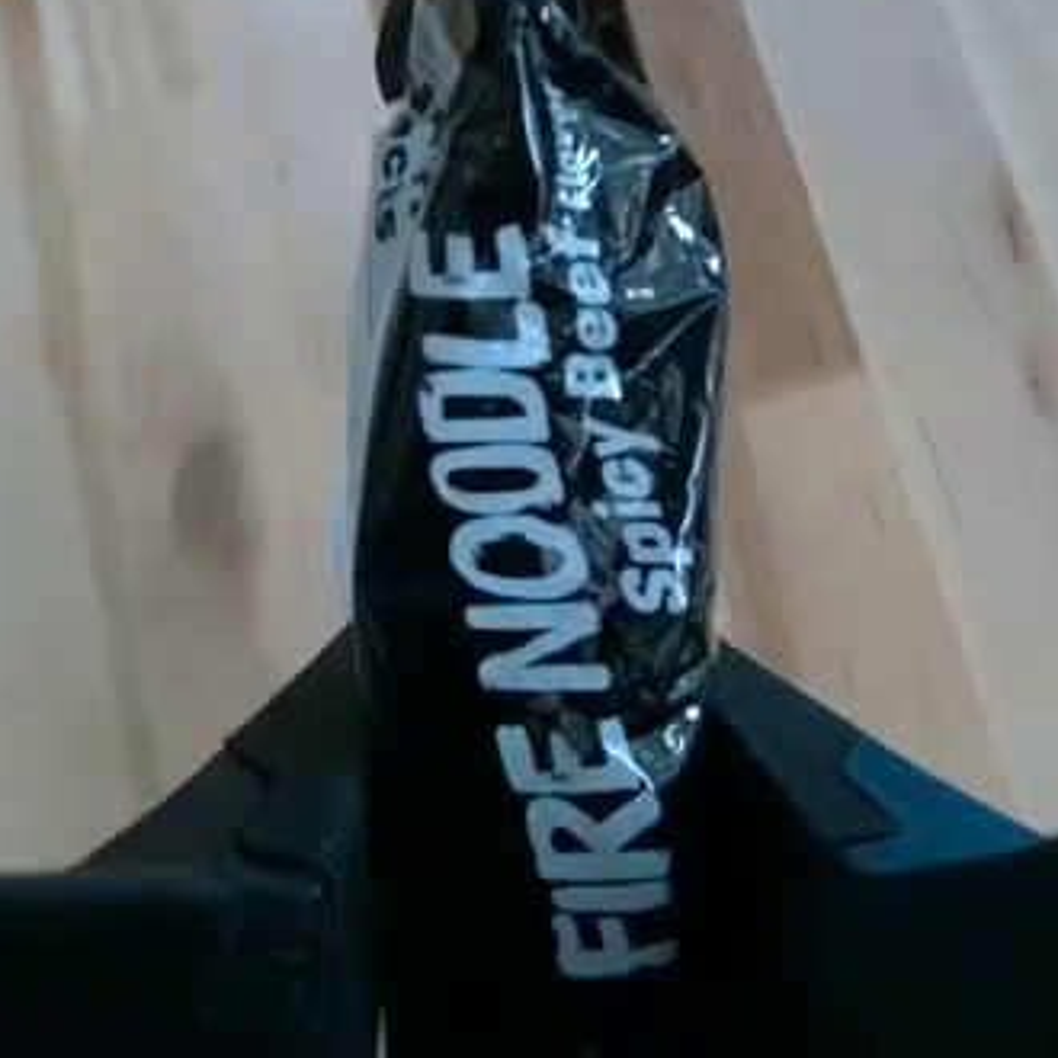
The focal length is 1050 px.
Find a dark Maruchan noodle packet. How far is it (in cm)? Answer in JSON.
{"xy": [543, 267], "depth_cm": 7.2}
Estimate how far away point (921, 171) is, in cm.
23.7
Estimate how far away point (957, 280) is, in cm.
23.2
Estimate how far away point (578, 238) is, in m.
0.07
